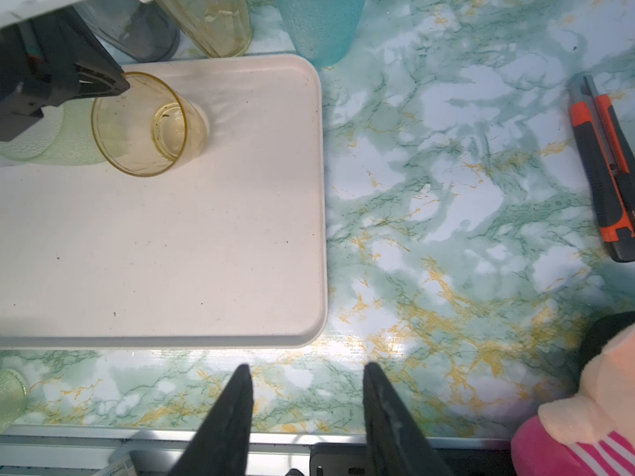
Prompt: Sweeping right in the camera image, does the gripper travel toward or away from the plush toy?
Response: toward

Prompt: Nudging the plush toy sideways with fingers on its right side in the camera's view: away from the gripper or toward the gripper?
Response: toward the gripper

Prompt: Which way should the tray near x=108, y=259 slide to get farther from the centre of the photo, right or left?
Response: left

